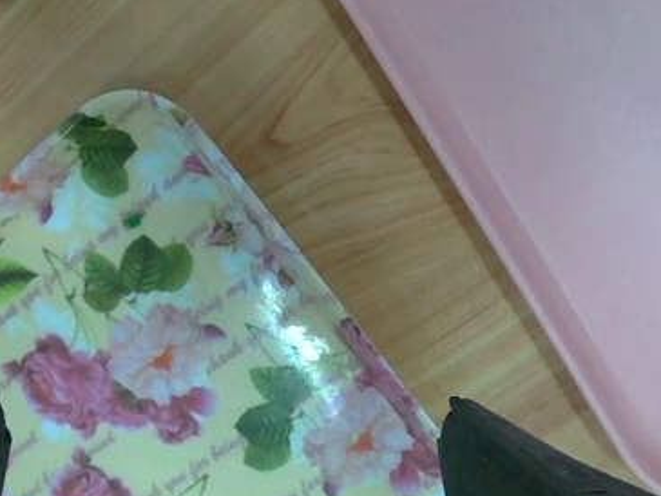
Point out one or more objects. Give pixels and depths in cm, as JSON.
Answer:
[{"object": "floral tray", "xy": [172, 333], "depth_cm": 23.5}]

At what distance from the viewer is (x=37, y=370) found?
0.793ft

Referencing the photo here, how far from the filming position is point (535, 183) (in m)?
0.220

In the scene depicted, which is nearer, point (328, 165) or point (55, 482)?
point (328, 165)

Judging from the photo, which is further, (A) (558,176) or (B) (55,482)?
(B) (55,482)

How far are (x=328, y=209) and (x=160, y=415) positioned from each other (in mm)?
83

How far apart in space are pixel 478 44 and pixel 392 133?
0.031m

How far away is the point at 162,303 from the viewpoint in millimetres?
234

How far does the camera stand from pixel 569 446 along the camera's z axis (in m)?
0.234

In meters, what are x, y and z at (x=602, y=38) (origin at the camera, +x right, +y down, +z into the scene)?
(0.067, -0.052, 0.211)

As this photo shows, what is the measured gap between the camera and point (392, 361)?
233 mm

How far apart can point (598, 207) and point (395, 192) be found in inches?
2.09

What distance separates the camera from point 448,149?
0.718 ft

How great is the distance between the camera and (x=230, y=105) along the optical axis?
0.224 m

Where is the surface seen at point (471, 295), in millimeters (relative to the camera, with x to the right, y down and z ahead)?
(39, 14, 228)

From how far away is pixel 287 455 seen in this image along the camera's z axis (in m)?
0.238

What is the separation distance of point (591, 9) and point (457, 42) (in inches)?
1.29
